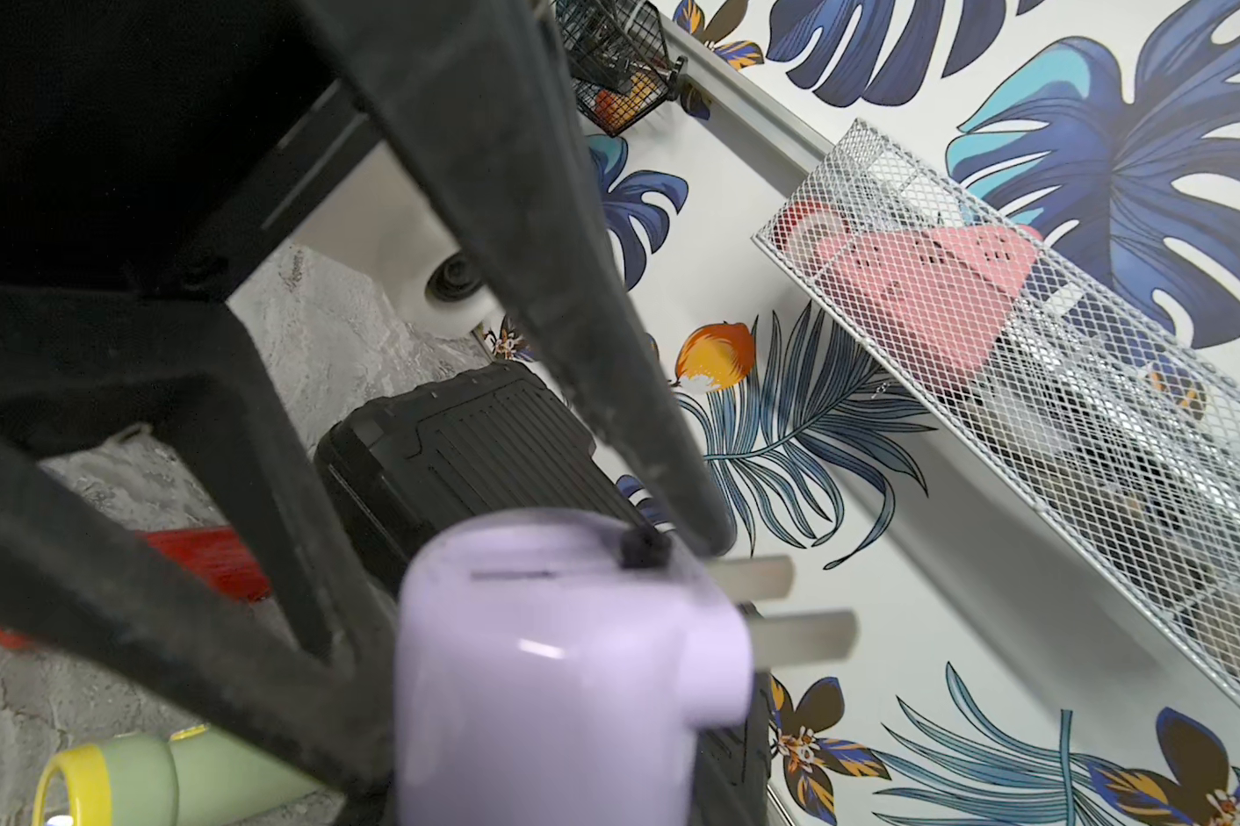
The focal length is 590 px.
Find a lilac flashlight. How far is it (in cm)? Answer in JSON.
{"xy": [548, 723], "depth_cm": 6.1}
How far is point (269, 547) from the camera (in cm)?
9.5
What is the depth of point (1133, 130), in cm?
43.3
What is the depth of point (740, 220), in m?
0.632
